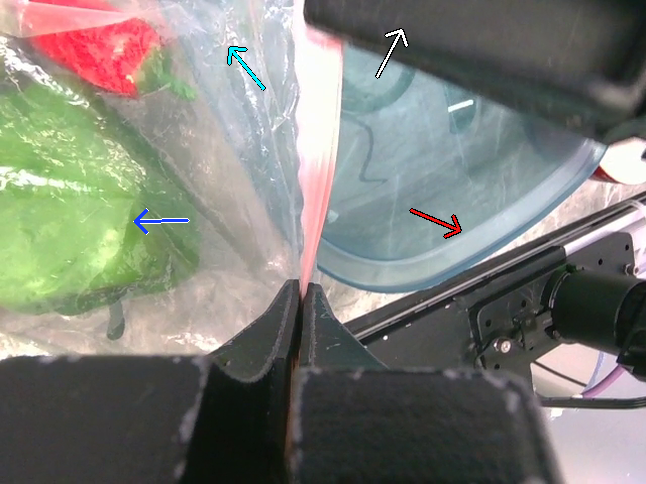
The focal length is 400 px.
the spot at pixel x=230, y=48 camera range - 215 mm
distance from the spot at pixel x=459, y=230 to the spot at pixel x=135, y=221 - 223 mm
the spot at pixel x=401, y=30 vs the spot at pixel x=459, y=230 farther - the spot at pixel x=459, y=230
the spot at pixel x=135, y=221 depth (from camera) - 208 mm
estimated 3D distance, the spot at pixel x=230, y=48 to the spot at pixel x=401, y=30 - 153 mm
